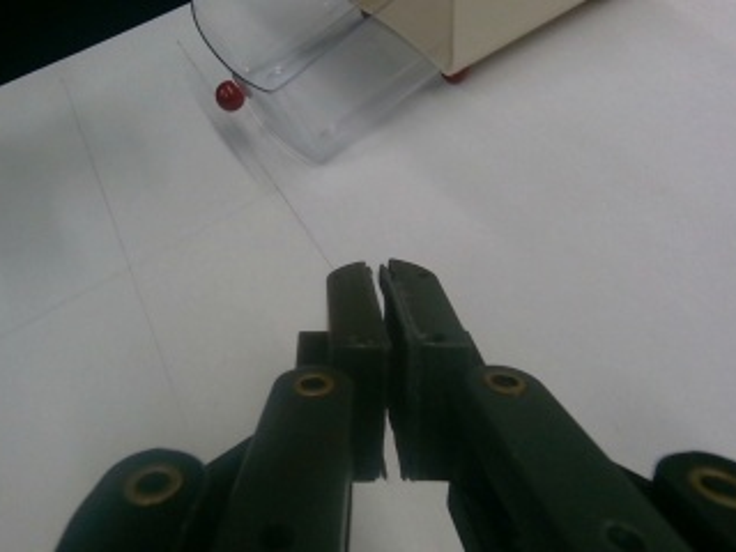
Q1. How much further from the lens than the point at (364, 341) is the point at (451, 86)?
A) 226 mm
B) 480 mm
A1. A

Q2. What's the straight distance from the point at (205, 208) over to the point at (106, 44)?
A) 225 mm
B) 1995 mm
C) 964 mm
D) 466 mm
A2. A

Q3. For my depth test, please say which of the point at (205, 208) and the point at (221, 376) is the farther object.
A) the point at (205, 208)
B) the point at (221, 376)
A3. A

Q4. The point at (576, 382) vs the point at (244, 56), which is nearer the lens?
A) the point at (576, 382)
B) the point at (244, 56)
A4. A

Q5. I want to know how far the point at (106, 44) is from the camera.
A) 394 mm
B) 607 mm
C) 935 mm
A5. A

